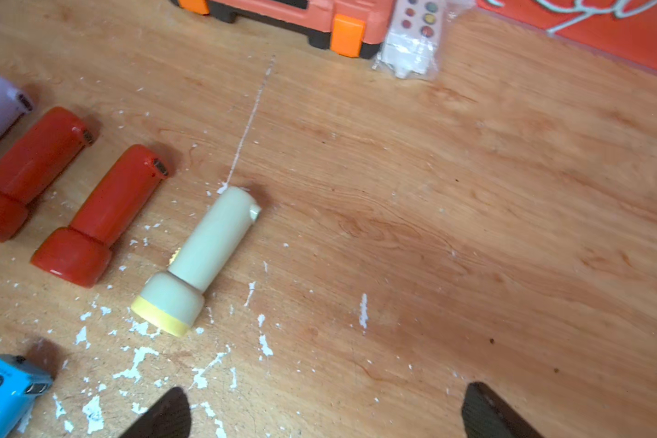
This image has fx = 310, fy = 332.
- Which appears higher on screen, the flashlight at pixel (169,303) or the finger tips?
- the flashlight at pixel (169,303)
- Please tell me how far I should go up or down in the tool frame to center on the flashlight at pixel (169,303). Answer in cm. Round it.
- down 7 cm
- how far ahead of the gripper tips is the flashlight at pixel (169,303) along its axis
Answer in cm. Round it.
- 12 cm
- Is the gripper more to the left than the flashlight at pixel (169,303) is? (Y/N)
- N
